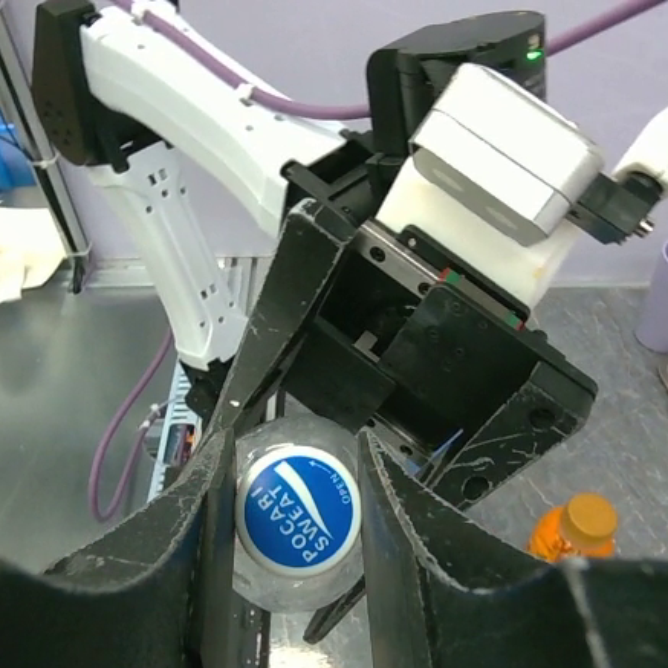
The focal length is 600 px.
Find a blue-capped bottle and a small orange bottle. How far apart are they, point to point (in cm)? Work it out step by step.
Blue-capped bottle: at (300, 511), depth ≈ 12.4 cm
Small orange bottle: at (578, 528), depth ≈ 47.0 cm
Offset across the image ≈ 23.6 cm
Depth offset = 47.0 - 12.4 = 34.6 cm
Total distance = √(offset across the image² + depth offset²) = √(23.6² + 34.6²) = 41.9 cm
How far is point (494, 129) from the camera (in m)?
0.143
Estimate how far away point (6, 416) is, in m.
0.700
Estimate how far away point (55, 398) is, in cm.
71.6
